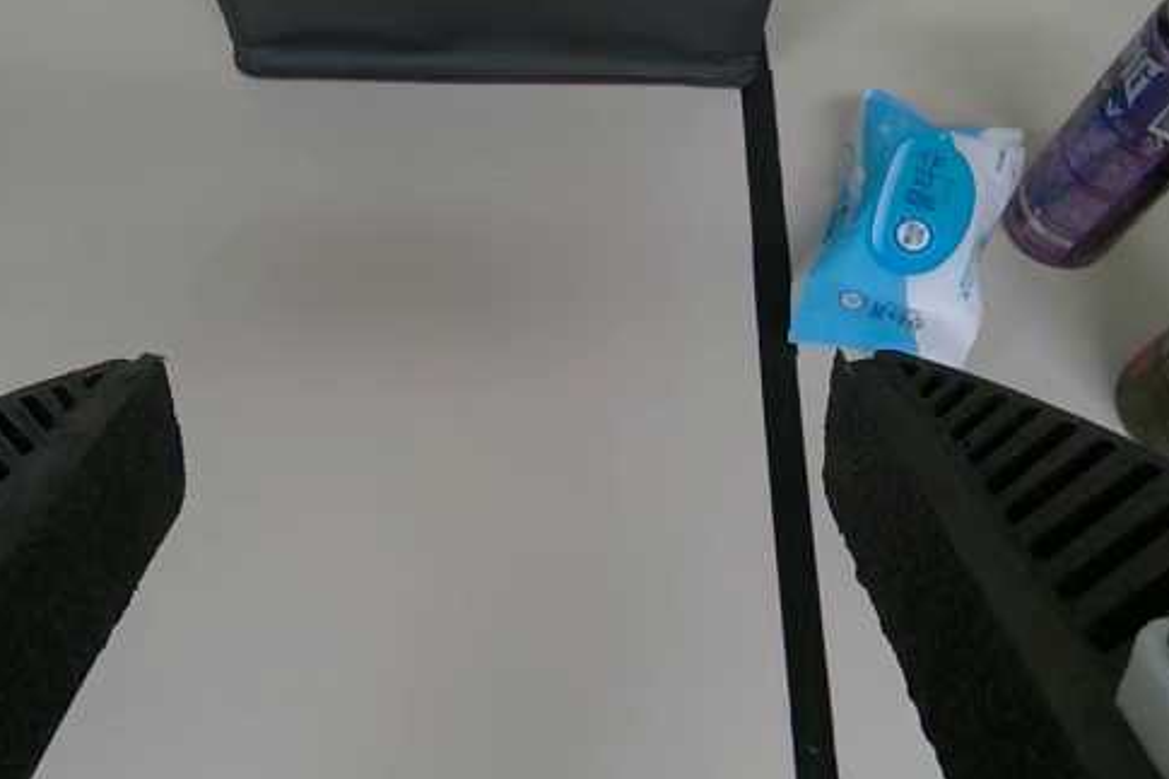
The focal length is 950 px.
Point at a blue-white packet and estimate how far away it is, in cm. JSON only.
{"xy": [924, 194], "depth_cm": 45.0}
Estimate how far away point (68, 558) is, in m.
0.088
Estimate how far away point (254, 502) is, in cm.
43.9
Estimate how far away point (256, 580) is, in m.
0.424
